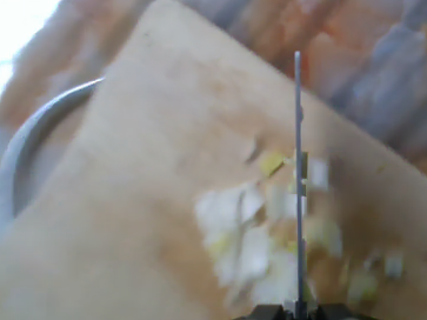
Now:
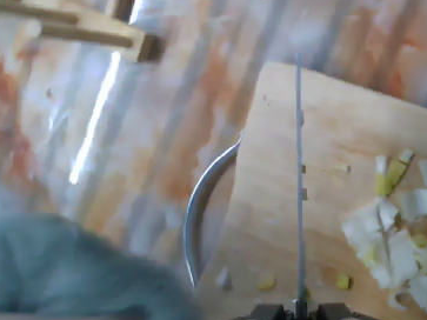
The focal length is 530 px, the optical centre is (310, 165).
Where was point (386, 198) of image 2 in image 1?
[254, 187]
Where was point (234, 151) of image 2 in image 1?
[92, 87]
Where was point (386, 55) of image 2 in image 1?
[299, 36]
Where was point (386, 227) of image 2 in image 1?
[244, 219]
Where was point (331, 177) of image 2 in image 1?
[199, 147]
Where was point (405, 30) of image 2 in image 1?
[327, 15]
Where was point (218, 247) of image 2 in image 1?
[41, 193]
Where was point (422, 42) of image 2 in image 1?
[341, 34]
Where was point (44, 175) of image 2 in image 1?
out of view
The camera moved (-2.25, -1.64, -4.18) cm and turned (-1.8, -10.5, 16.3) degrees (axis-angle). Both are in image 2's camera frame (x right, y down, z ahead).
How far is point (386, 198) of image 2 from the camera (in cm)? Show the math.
In image 1: (254, 187)
Lens distortion: small
Without the rotation = (254, 187) rotated by (1.8, 10.5, -16.3) degrees = (356, 172)
Parallax in x = 356 - 386 = -30 px
Pixels from centre = 356 - 310 = 46 px
Depth = (focal length * move right - pixels from centre * move ahead) / parallax = (530 * (-2.25) - 46 * (-4.18)) / (-30) = (-1192.5 - (-192.28)) / (-30) = -1000.22 / (-30) = 33.3 cm
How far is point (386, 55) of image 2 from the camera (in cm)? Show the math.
In image 1: (299, 36)
Lens distortion: small
Without the rotation = (299, 36) rotated by (1.8, 10.5, -16.3) degrees = (357, 12)
Parallax in y = 12 - 55 = -43 px
Pixels from centre = 12 - 165 = -153 px
Depth = (focal length * move down - pixels from centre * move ahead) / parallax = (530 * (-1.64) - (-153) * (-4.18)) / (-43) = (-869.2 - 639.54) / (-43) = -1508.74 / (-43) = 35.1 cm
